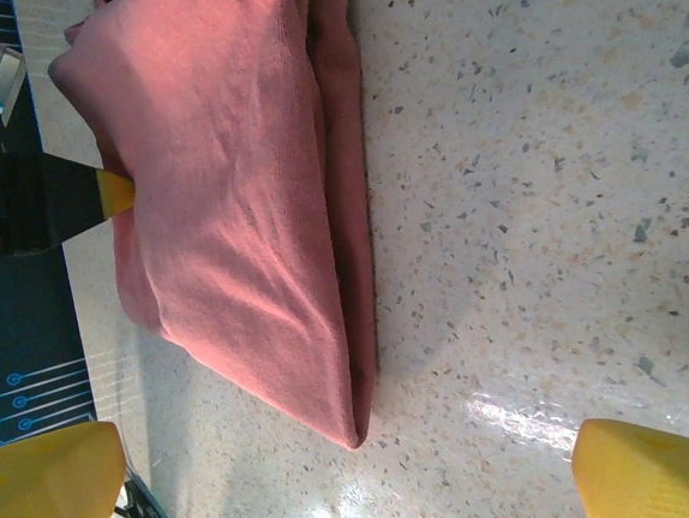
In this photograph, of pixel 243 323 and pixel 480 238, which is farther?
pixel 243 323

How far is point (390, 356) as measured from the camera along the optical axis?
6.97 inches

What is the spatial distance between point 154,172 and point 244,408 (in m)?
0.150

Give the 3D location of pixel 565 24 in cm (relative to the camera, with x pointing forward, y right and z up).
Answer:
(11.1, 5.2, 5.5)

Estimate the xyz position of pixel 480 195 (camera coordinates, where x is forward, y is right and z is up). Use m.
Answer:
(0.136, 0.039, 0.018)

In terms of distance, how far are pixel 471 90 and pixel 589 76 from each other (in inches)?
1.27

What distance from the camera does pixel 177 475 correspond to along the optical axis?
0.431 metres

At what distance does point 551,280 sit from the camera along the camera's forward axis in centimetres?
12.4

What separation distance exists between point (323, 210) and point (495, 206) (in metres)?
0.057

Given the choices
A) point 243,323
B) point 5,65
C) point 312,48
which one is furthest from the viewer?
point 5,65

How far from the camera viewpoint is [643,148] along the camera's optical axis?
0.339ft

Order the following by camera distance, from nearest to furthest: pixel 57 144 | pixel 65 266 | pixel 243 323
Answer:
1. pixel 243 323
2. pixel 57 144
3. pixel 65 266

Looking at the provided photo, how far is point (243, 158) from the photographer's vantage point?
17.1 cm

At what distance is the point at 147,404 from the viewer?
0.461 meters

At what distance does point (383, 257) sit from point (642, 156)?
88 millimetres

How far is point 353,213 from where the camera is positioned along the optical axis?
17.1 cm

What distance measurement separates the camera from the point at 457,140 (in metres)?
0.139

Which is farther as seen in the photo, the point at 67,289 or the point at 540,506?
the point at 67,289

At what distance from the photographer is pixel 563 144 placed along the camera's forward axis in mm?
116

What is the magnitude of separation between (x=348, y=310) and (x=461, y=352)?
0.148ft

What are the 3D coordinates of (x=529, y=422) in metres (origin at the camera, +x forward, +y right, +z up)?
(0.136, 0.054, -0.048)

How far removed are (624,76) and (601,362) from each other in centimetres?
6.8
